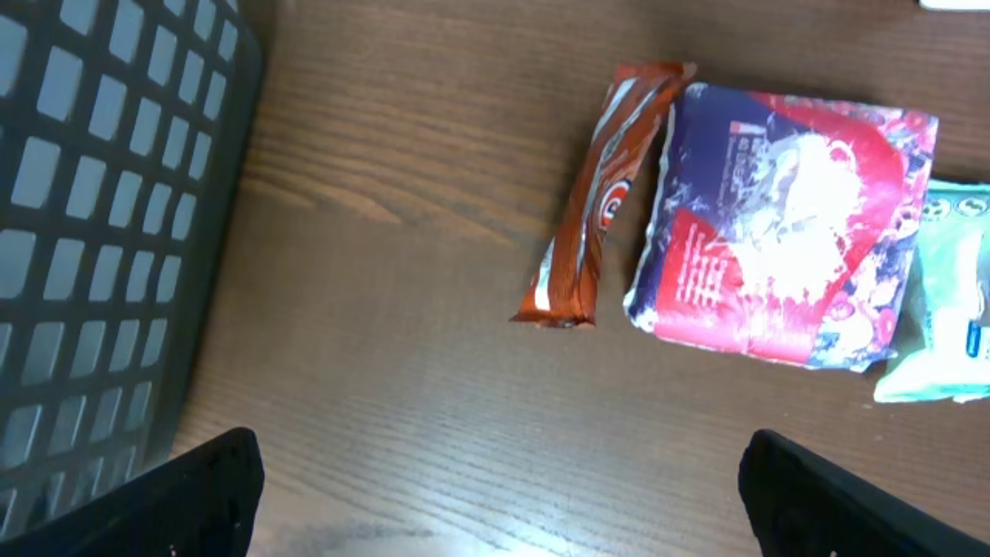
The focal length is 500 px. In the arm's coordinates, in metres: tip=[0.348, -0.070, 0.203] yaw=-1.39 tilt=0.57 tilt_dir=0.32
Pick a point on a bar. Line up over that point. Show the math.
Bar: at (600, 195)
Where the gripper would land: (529, 373)
Gap right in the picture ~ 0.042 m
Gap up in the picture ~ 0.104 m
Picture right, in the arm's axes = (cos(yaw), sin(yaw)) = (cos(-1.39), sin(-1.39)) = (0.180, -0.984)
Picture up, in the arm's axes = (-sin(yaw), cos(yaw)) = (0.984, 0.180)
Move = gap right * picture right + gap up * picture up = 0.042 * (0.180, -0.984) + 0.104 * (0.984, 0.180) = (0.110, -0.023) m
New position = tip + move = (0.348, -0.070) + (0.110, -0.023) = (0.458, -0.093) m
Length of the move = sqrt(0.110**2 + (-0.023)**2) = 0.112 m
Lined up before moving (within 0.02 m)? 0.112 >= 0.02, so no
